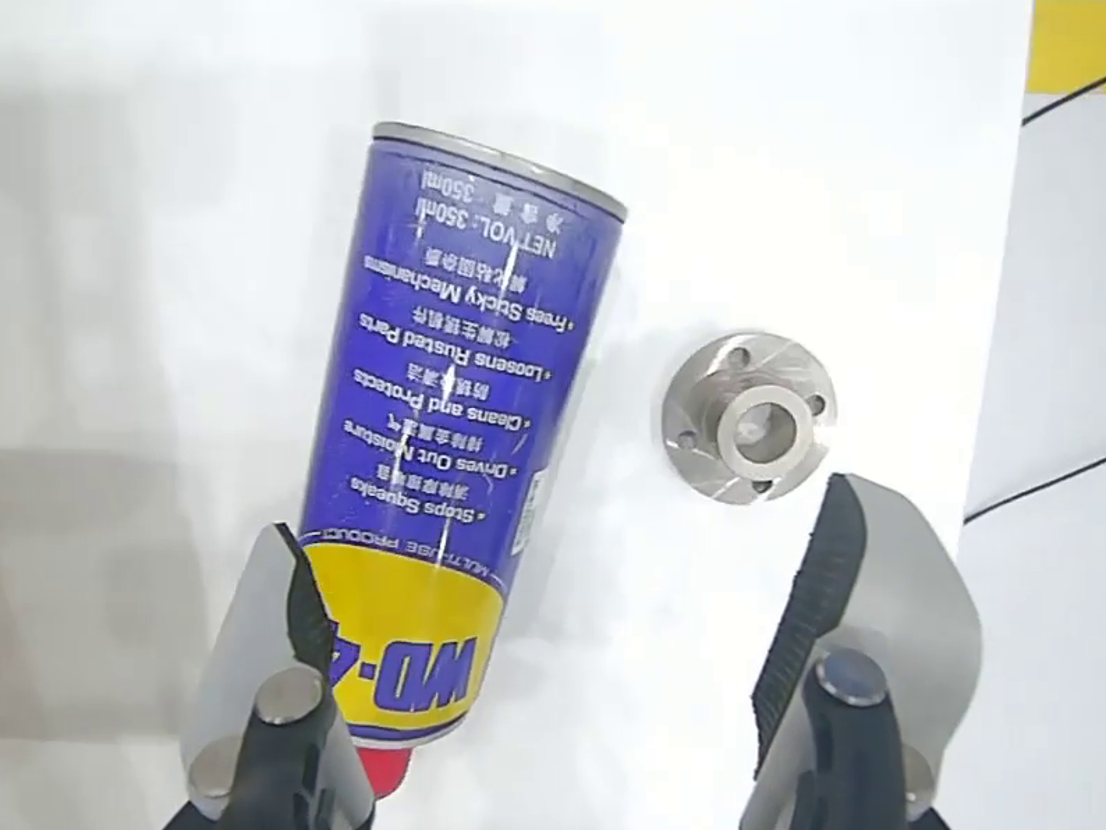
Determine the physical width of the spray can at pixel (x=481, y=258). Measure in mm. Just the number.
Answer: 59
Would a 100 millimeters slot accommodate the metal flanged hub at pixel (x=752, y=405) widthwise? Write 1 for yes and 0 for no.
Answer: 1
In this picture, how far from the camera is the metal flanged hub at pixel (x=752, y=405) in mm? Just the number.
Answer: 207
